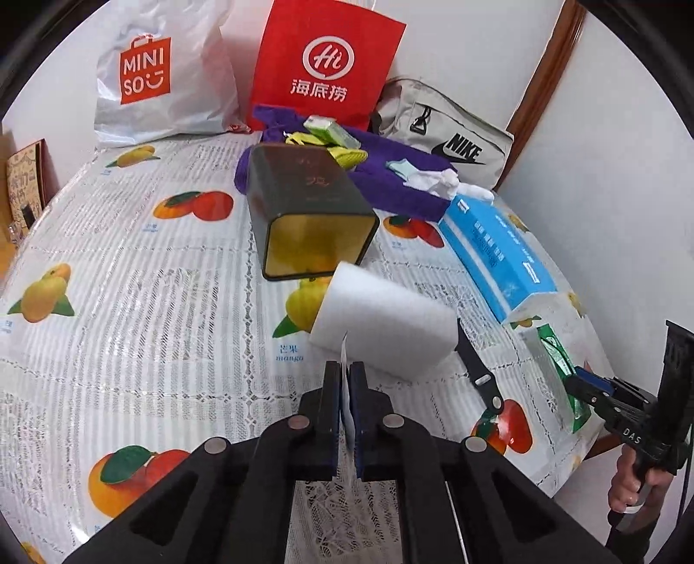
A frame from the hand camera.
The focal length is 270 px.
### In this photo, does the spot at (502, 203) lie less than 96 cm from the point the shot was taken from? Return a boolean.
true

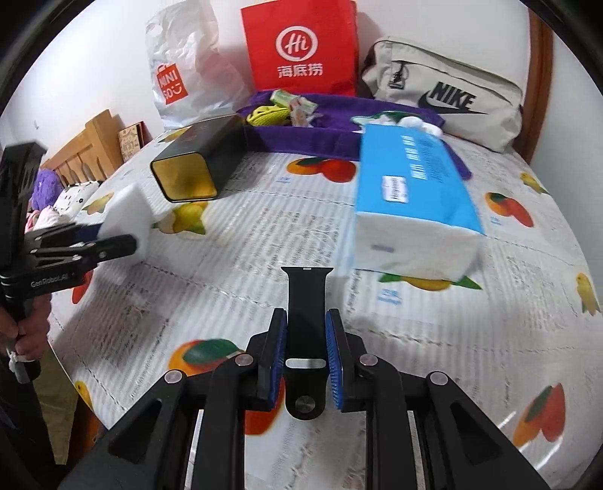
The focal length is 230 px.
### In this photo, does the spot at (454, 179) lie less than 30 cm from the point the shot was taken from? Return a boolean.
true

